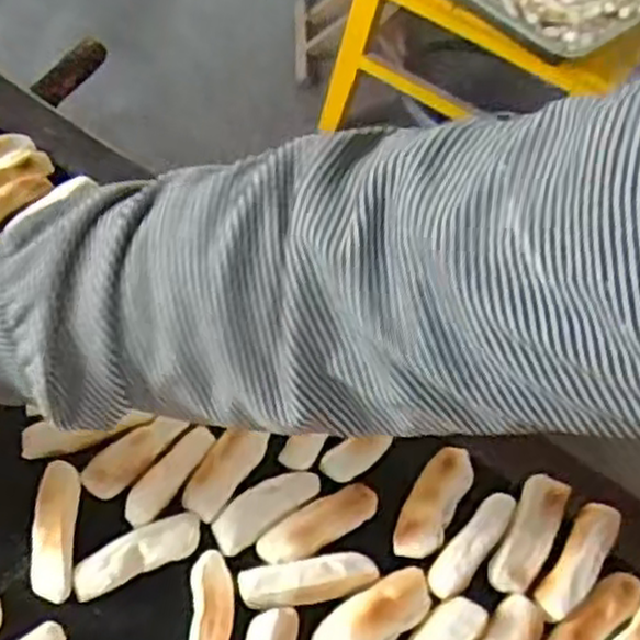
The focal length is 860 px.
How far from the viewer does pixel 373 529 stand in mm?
474

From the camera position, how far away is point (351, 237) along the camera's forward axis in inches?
10.52

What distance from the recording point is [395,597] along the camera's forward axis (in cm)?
42.4

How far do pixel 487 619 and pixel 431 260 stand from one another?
23.9cm

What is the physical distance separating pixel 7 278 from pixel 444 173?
162 mm

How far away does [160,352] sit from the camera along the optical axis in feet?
1.01

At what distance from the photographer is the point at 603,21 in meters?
1.49

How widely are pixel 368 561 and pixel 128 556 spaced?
0.12 m

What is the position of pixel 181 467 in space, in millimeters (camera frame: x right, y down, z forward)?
(-71, 74, 434)

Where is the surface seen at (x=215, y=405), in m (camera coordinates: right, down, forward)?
(-0.040, 0.032, 0.323)

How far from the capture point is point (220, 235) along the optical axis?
29.1cm

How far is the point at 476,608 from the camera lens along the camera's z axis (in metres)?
0.43

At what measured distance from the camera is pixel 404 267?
0.853 feet

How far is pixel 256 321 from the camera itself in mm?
298

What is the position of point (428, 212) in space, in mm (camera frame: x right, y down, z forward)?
(31, -31, 256)
